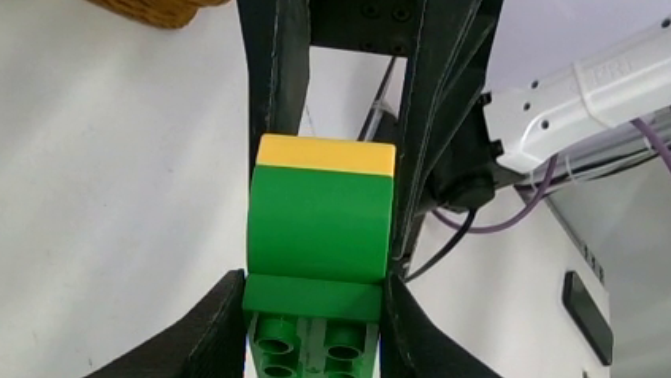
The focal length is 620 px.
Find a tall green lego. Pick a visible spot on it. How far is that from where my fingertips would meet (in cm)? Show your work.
Where the fingertips would meet: at (314, 284), depth ≈ 14.9 cm
Tall green lego: at (321, 194), depth ≈ 12.9 cm
Forward = object depth - fingertip depth = 12.9 - 14.9 = -2.0 cm
Right of the fingertips ≈ 0.2 cm
Down from the fingertips ≈ -2.1 cm
Straight-line distance = √(forward² + right² + down²) = √((-2.0)² + 0.2² + (-2.1)²) = 2.9 cm
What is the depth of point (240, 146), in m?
0.497
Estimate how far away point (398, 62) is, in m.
0.737
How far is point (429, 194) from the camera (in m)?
0.557
